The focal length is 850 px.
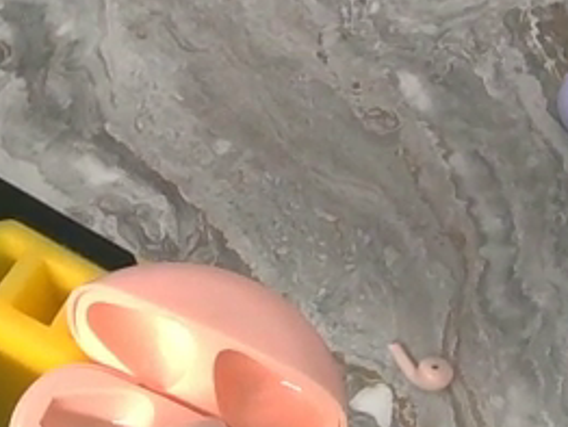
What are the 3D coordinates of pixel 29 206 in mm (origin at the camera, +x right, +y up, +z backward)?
(-47, 1, -154)

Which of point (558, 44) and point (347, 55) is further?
point (347, 55)

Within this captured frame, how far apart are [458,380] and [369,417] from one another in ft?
0.143

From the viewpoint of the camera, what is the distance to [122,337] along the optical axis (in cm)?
13.4

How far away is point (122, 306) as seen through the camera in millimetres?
130

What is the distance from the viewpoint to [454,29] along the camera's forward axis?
490 mm

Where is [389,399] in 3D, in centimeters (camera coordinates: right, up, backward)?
(4.8, -8.5, -39.2)

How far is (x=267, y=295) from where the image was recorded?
0.436 ft

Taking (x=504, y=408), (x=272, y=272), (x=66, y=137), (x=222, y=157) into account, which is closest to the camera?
(x=504, y=408)

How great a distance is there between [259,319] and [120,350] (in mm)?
24

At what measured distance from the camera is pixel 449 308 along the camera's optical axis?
0.406 meters

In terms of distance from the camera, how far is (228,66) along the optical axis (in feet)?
1.728

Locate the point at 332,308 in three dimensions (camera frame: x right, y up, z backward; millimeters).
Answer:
(24, -47, -423)

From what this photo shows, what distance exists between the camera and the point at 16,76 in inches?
22.80

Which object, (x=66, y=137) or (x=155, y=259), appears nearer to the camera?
(x=155, y=259)

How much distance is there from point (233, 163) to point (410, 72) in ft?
0.374

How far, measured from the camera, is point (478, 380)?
1.264ft

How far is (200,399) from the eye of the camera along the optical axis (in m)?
0.133

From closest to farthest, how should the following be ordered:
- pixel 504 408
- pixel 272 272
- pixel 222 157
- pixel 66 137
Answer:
pixel 504 408 < pixel 272 272 < pixel 222 157 < pixel 66 137

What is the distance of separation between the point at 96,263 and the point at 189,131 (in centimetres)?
36.2

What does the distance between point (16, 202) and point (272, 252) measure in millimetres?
299

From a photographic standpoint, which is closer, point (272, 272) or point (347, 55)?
point (272, 272)

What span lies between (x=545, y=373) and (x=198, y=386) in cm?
28.2
